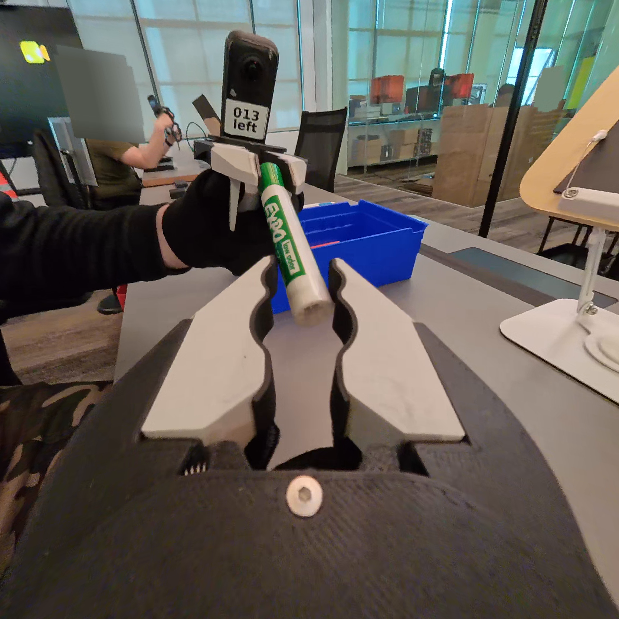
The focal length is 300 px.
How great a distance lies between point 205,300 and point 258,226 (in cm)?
29.2

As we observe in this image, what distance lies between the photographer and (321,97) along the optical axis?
15.252ft

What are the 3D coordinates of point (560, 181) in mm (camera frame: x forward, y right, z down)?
(343, 289, -150)

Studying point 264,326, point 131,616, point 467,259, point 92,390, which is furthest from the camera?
point 467,259

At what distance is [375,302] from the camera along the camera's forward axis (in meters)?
0.103

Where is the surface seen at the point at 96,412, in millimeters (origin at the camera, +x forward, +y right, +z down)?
(67, -48, 22)

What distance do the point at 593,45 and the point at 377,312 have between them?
18.197 ft

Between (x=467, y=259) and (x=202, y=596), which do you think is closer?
(x=202, y=596)

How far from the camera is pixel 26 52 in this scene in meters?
2.359

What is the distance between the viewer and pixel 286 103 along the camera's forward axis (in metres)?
4.750

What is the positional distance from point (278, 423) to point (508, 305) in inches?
15.12

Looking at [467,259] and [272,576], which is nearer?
[272,576]

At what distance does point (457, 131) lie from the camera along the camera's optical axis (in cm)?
300.8

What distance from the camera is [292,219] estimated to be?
145 mm

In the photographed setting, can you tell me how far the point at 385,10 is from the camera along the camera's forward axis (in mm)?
4289

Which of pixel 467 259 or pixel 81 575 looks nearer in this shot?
pixel 81 575

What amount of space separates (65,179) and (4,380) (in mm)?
1821

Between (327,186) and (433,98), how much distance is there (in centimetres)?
476.5

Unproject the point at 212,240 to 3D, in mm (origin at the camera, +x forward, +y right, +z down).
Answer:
(286, -95, -69)

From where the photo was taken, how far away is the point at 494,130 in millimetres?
2750

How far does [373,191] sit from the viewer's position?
4.062 m

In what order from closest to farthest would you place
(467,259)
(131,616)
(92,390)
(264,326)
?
1. (131,616)
2. (264,326)
3. (92,390)
4. (467,259)
